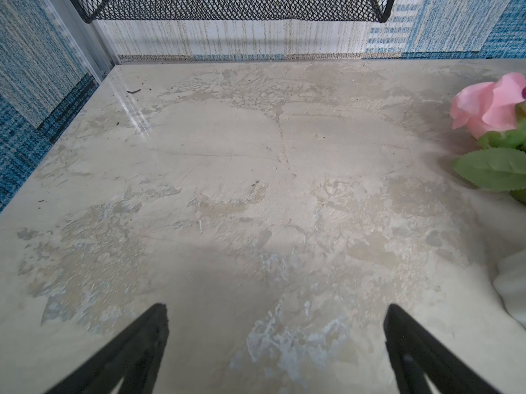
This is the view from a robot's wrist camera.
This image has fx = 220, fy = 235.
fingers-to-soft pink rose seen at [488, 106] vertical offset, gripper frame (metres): up: 0.065
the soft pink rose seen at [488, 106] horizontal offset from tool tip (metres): right: 0.171
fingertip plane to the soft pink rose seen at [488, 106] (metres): 0.127
